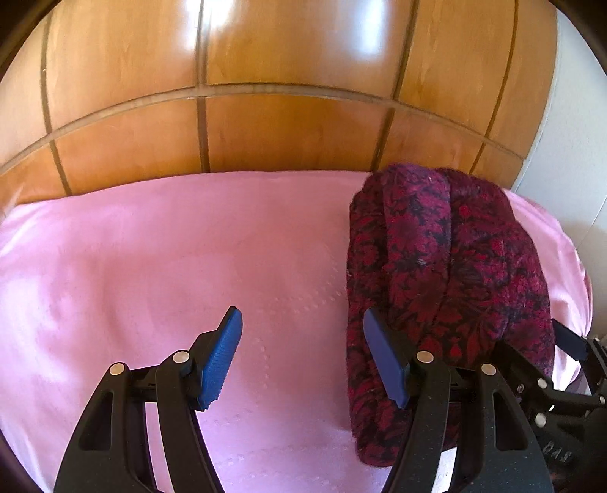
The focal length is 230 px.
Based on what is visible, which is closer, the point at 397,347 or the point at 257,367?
the point at 397,347

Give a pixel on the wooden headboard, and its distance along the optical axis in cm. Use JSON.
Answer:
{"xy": [266, 133], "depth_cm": 42.7}

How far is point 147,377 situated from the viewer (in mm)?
63

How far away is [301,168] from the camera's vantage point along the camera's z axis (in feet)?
1.645

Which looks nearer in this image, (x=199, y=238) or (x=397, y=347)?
(x=397, y=347)

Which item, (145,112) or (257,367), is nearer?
(257,367)

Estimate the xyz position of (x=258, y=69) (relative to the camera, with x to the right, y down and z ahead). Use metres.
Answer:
(-0.086, -0.340, 0.327)

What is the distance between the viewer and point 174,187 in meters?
0.327

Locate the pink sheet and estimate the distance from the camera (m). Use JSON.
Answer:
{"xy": [152, 266], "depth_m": 0.211}

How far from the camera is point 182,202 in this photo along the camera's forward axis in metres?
0.297

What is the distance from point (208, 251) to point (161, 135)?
0.321 meters

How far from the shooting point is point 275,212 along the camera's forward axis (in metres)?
0.299

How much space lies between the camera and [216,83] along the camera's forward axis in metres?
0.326

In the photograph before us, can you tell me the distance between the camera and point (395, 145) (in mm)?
512

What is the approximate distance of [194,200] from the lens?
30.2 centimetres

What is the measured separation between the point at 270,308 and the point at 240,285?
0.037 m

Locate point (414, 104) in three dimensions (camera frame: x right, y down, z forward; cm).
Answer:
(26.3, -35.9, 43.5)

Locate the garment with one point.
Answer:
[448,273]

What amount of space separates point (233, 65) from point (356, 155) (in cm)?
34.1

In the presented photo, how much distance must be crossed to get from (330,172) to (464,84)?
0.496 meters
